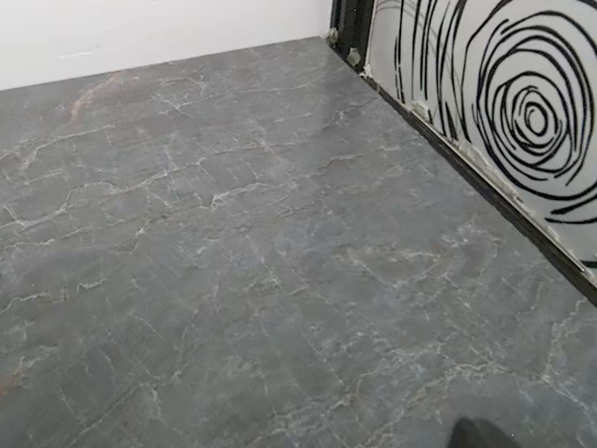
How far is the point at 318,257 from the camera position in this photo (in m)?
0.315

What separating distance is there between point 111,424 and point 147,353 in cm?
3.5

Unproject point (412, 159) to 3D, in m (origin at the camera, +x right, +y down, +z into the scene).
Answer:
(0.073, -0.043, 0.386)

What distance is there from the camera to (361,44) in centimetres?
55.7

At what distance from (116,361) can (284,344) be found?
3.16 inches

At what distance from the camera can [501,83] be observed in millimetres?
417

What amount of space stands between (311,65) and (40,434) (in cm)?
34.7

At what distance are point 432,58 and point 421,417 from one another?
1.015 feet

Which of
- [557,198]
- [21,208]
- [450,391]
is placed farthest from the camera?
[557,198]

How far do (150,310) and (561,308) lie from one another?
203 millimetres

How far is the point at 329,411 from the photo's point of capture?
0.252 metres

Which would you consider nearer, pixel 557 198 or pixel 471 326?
pixel 471 326

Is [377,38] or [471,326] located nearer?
[471,326]

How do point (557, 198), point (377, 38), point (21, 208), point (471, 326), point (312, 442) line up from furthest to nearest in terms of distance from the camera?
point (377, 38) > point (557, 198) > point (21, 208) > point (471, 326) > point (312, 442)

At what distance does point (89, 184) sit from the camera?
0.341m

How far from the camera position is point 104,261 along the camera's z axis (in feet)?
0.973

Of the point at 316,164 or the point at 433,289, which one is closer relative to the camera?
the point at 433,289

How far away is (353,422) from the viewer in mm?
250

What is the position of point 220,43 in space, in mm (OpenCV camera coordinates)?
(-77, -165, 512)

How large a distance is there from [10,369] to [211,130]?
0.688 ft

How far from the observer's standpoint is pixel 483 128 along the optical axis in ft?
1.462

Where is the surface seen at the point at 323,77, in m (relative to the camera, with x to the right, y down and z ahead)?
(0.018, -0.116, 0.459)

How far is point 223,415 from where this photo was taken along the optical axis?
24.4 cm
